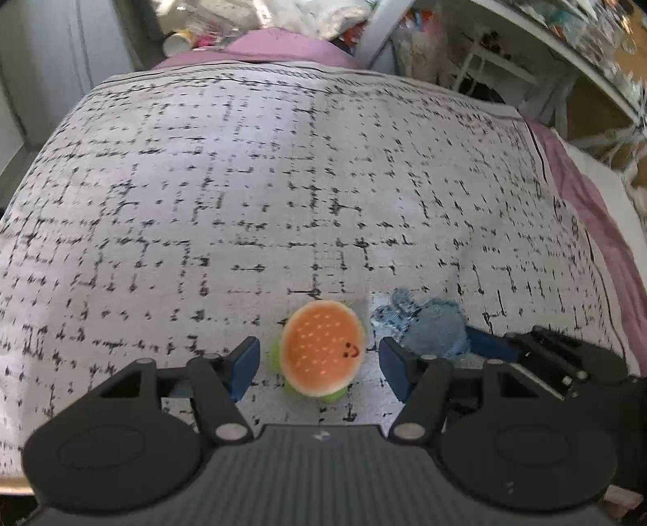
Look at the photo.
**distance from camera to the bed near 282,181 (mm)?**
271 mm.

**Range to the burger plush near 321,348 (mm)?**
165 mm.

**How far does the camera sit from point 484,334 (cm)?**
18.2 cm.

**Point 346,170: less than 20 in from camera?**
Yes.

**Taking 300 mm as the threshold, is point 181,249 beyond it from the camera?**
No.

